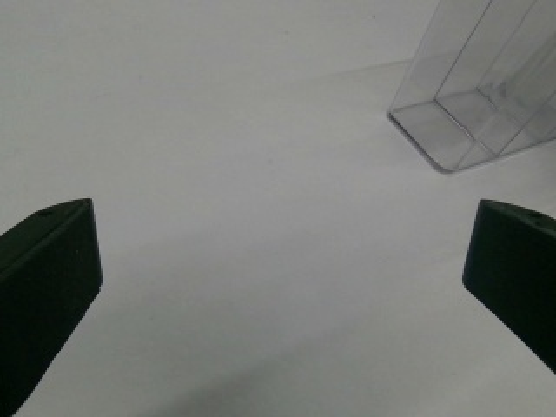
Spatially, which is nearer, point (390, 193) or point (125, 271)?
point (125, 271)

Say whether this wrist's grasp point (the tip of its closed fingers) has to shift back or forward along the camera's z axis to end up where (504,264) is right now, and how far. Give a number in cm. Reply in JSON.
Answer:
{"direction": "back", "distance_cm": 2.5}

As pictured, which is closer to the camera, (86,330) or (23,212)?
(86,330)

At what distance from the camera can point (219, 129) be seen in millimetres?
220

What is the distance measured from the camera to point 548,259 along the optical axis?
3.01 inches

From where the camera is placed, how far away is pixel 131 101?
0.223 metres

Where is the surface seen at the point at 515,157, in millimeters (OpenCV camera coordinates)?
(150, -32, 246)

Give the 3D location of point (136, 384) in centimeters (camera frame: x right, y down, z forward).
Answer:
(-5.2, 6.4, 13.4)

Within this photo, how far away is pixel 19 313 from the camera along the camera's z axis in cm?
6.2

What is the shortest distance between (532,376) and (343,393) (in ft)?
0.269

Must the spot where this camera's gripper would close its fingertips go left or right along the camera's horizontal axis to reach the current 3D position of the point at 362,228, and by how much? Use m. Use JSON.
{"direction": "right", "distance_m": 0.039}

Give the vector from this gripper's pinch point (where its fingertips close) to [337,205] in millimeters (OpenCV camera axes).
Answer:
(27, -3, 88)

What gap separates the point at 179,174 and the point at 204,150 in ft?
0.073

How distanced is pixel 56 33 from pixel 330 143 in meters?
0.204

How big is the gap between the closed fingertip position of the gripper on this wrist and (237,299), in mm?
64

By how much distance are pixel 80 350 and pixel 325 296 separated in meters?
0.101

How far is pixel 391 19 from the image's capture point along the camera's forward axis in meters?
0.331

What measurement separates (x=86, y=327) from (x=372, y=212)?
14.4 cm

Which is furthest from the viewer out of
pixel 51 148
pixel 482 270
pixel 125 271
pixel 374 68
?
pixel 374 68

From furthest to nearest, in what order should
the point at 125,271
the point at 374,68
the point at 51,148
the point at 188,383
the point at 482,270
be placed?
the point at 374,68 → the point at 51,148 → the point at 125,271 → the point at 188,383 → the point at 482,270

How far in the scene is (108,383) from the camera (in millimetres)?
133

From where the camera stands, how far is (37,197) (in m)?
0.173

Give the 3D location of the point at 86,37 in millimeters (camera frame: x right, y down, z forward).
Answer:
(-134, -119, 254)

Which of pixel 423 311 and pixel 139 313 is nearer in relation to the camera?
pixel 139 313

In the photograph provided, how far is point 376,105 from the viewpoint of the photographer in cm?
25.6

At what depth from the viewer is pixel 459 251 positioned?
0.636ft

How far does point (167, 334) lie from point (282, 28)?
248mm
